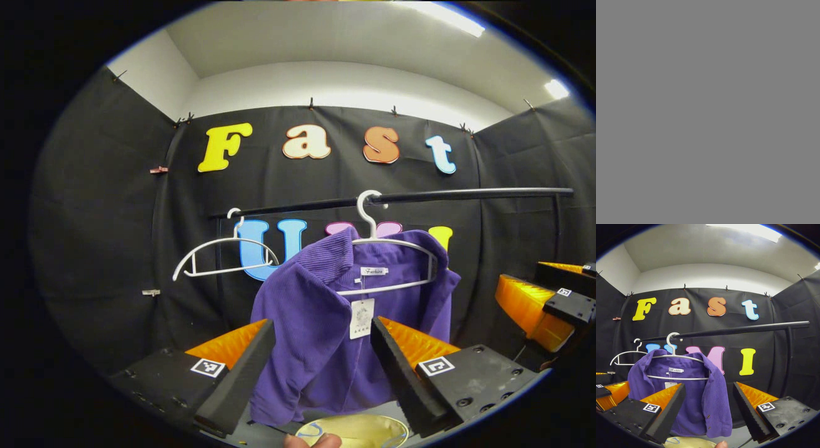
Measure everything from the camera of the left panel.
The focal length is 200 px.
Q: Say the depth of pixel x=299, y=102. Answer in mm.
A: 1150 mm
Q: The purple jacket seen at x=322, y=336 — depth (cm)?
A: 29.1 cm
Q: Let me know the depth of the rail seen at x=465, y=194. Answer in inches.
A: 8.6 in
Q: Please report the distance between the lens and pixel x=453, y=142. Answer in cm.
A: 88.5 cm
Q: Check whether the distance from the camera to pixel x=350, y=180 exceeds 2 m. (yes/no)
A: no
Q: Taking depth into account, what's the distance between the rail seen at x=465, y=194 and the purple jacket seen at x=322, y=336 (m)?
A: 0.354 m
